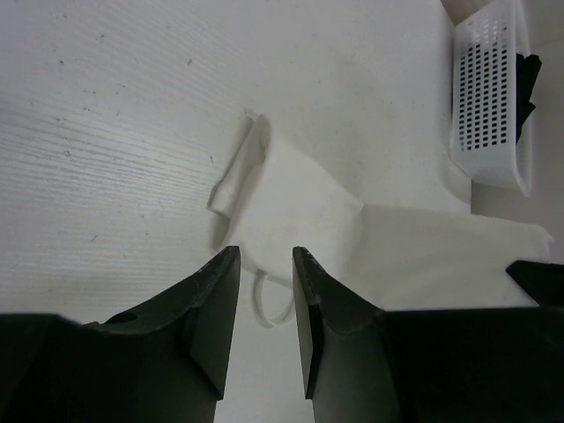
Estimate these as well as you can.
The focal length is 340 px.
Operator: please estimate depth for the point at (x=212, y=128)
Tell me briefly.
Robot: Depth: 23.9 centimeters.
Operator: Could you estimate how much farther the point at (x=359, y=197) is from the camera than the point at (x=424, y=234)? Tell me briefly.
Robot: Around 7.0 centimeters, I think.
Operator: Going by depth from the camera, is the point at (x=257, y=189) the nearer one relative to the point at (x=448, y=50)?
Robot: yep
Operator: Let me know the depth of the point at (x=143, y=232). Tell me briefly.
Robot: Close to 20.1 centimeters.
